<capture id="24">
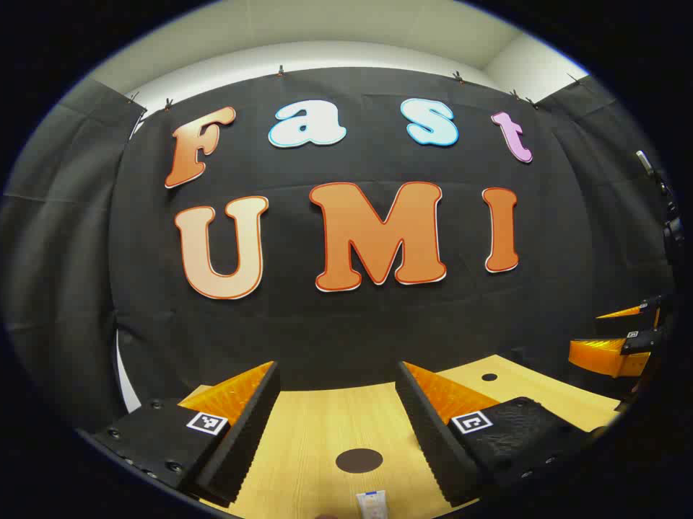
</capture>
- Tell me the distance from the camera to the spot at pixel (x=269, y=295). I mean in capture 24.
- ~66.7 centimeters
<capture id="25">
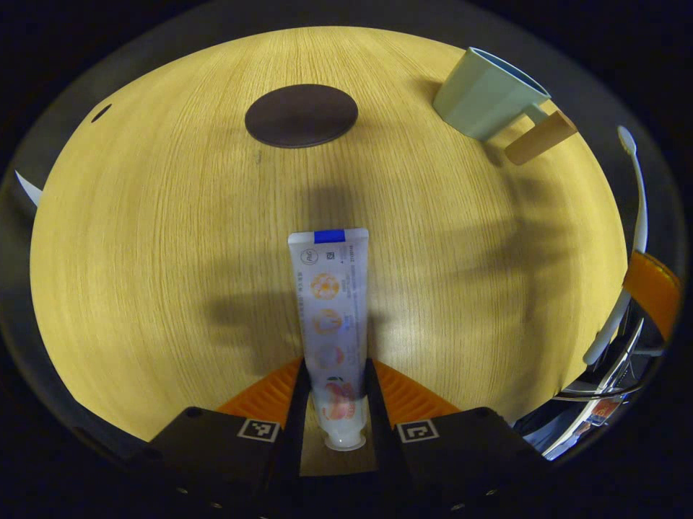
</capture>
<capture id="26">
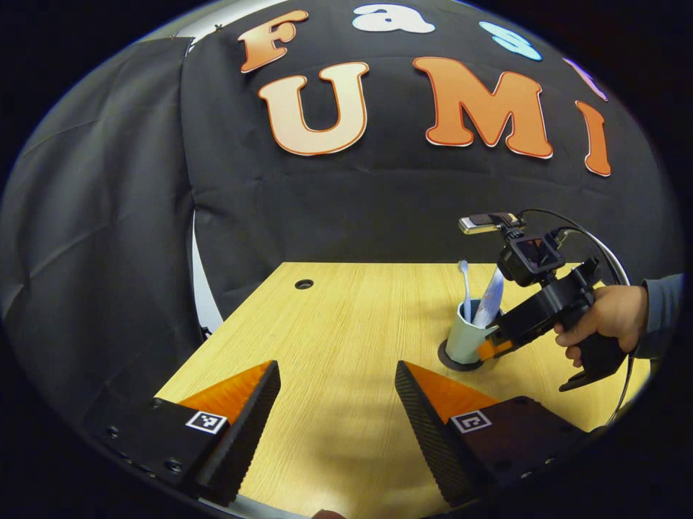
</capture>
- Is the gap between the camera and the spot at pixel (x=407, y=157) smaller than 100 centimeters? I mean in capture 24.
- yes
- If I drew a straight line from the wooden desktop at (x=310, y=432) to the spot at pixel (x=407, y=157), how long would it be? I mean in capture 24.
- ~96.8 centimeters
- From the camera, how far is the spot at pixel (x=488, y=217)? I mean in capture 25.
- ~15.9 centimeters
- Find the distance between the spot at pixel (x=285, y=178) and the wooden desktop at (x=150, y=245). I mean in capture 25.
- ~12.6 centimeters
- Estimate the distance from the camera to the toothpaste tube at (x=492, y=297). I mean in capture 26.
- ~27.0 centimeters
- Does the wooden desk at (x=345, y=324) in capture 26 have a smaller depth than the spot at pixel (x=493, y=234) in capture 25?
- no
